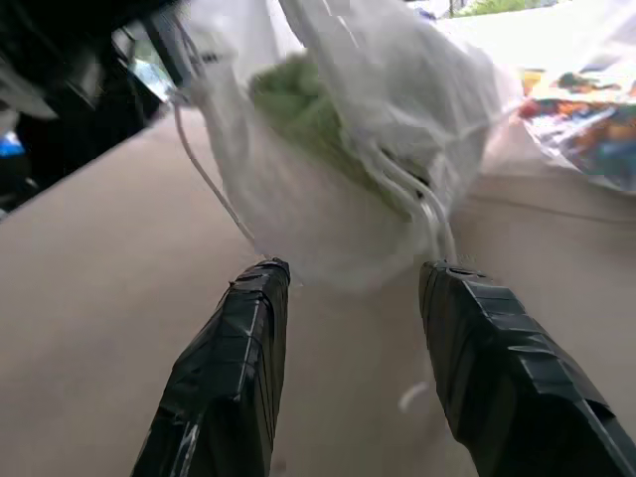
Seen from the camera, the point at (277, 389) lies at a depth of 77mm.
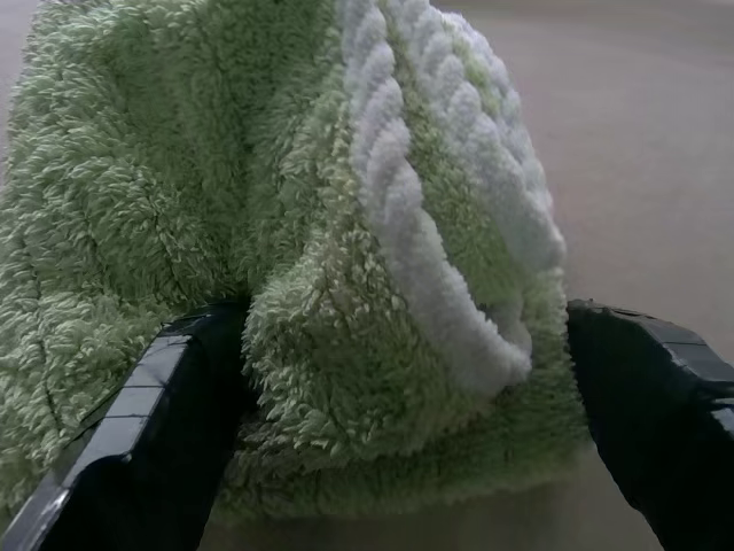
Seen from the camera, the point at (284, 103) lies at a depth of 86mm.
